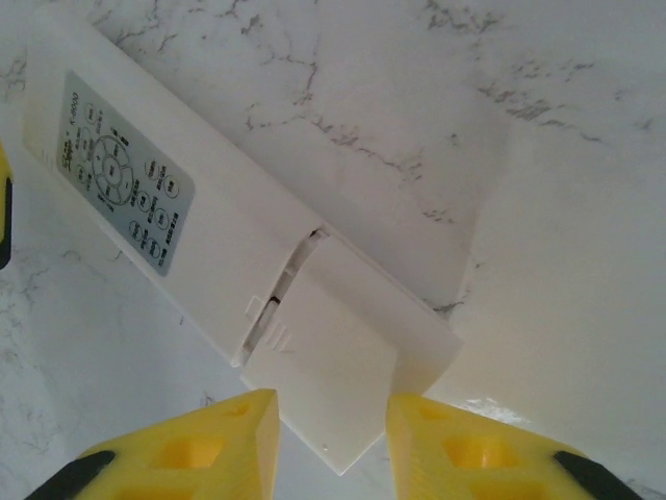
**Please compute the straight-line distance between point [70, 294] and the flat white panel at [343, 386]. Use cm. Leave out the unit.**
16.5

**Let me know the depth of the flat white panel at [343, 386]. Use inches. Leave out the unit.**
3.9

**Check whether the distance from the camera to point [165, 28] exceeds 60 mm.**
yes

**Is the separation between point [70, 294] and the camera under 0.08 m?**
no

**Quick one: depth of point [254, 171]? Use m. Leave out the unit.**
0.105

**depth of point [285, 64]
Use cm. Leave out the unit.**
10.4

